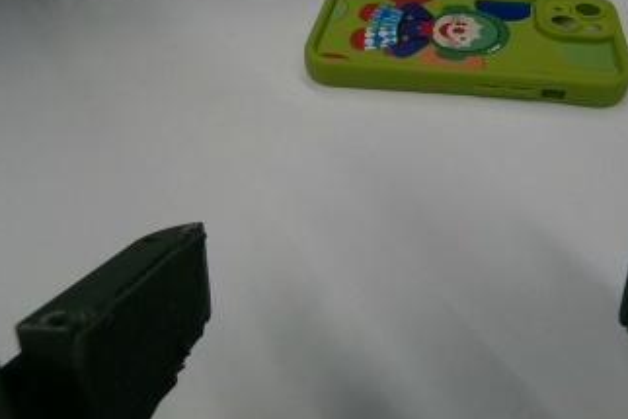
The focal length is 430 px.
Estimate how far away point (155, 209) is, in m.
0.170
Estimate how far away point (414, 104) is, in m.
0.197
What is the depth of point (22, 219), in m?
0.172
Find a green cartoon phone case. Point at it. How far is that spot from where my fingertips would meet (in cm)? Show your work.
Where the fingertips would meet: at (406, 229), depth ≈ 11.2 cm
Green cartoon phone case: at (410, 38), depth ≈ 20.8 cm
Forward = object depth − fingertip depth = 20.8 − 11.2 = 9.6 cm
Right of the fingertips ≈ 1.0 cm
Down from the fingertips ≈ -8.8 cm
Distance = √(forward² + right² + down²) = √(9.6² + 1.0² + (-8.8)²) = 13.1 cm
